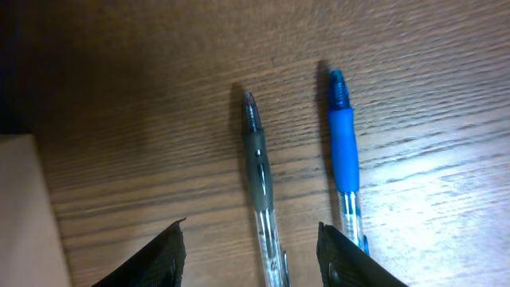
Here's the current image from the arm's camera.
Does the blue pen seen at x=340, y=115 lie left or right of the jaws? right
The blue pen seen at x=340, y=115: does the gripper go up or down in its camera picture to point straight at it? up
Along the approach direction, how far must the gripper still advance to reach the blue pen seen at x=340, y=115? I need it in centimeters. ~3.8 cm
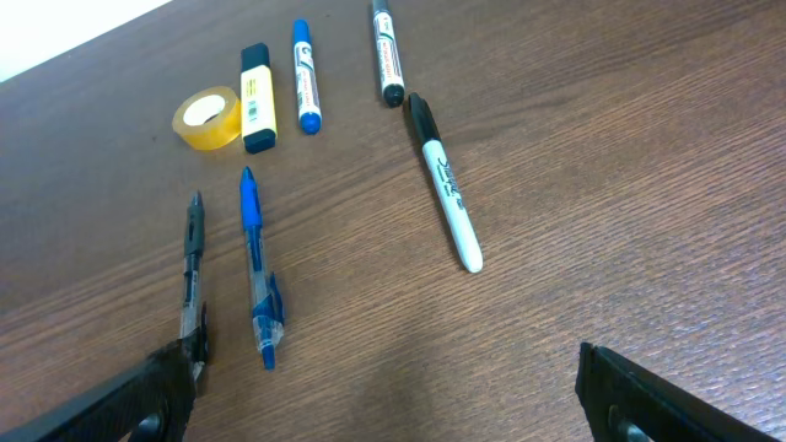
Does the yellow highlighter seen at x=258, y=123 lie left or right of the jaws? left
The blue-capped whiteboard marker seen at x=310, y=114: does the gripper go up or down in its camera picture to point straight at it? up
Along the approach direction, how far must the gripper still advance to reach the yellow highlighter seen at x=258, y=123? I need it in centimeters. ~22.2 cm
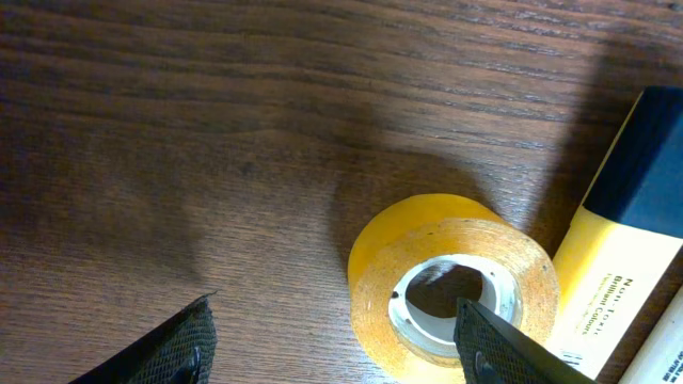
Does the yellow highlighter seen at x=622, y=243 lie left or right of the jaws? right
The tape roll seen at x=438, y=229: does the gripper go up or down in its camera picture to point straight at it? up
